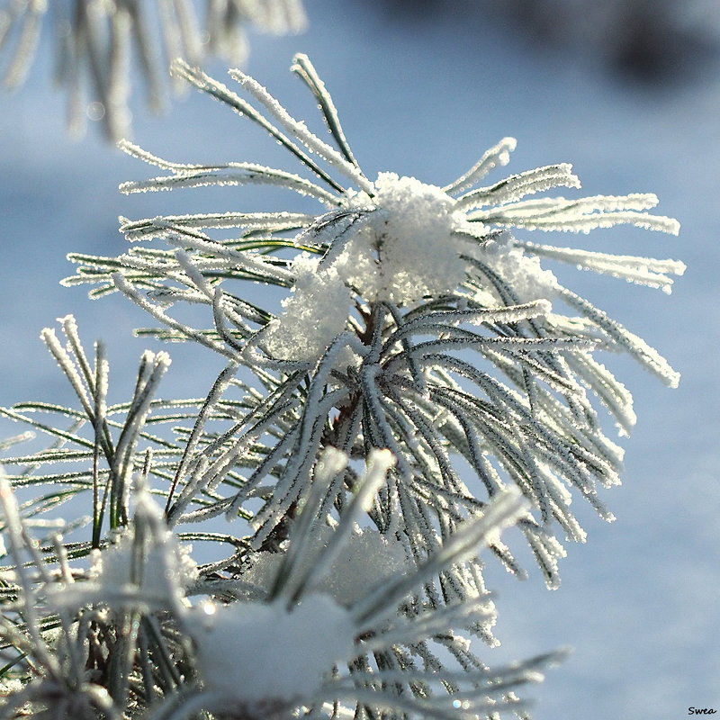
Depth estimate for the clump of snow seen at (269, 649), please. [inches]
Approximately 8.6 inches.

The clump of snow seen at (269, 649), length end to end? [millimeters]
Approximately 26 millimeters.

